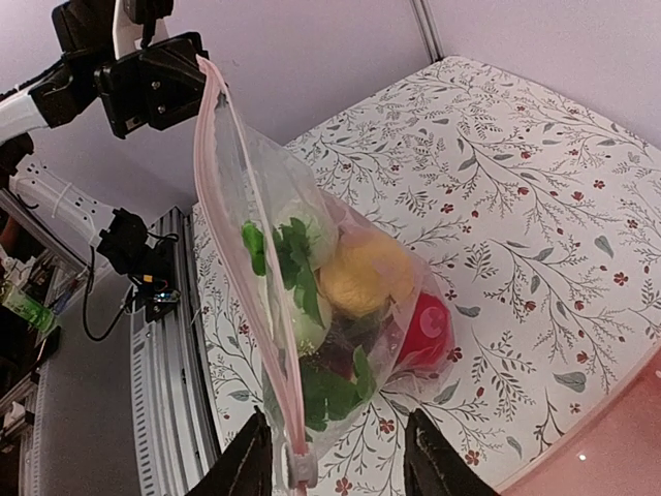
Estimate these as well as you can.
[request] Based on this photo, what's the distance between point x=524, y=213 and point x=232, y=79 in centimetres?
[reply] 59.4
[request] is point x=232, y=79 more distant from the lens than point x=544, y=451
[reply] Yes.
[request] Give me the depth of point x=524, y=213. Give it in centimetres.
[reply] 38.6
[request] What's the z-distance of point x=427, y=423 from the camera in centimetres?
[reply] 8.1
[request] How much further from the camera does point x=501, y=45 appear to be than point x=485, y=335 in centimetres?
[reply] 23.8
